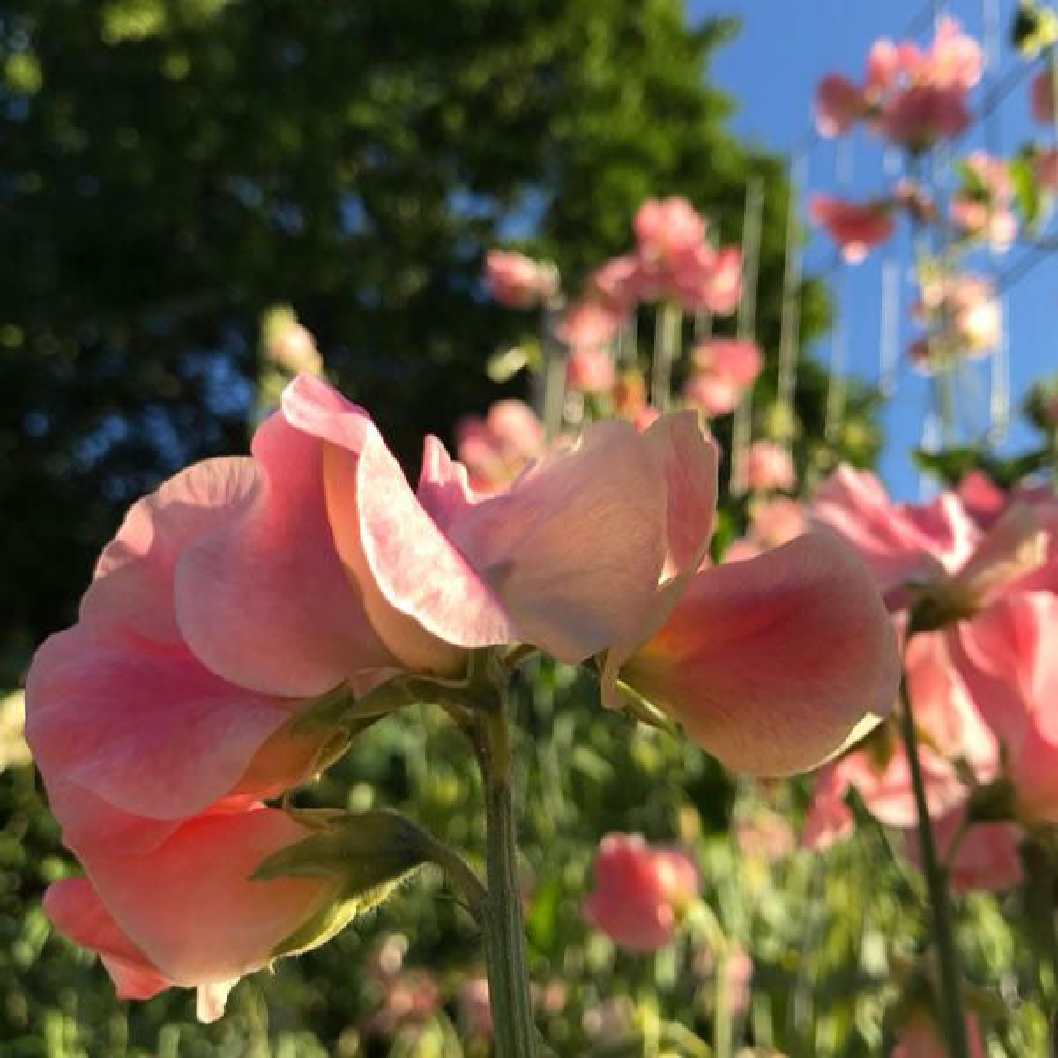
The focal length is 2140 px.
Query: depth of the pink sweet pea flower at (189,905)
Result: I'd estimate 9.8 inches.
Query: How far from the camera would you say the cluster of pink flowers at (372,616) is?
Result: It's about 9.7 inches away.
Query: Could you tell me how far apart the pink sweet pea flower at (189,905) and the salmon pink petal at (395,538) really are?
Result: Approximately 2.0 inches.
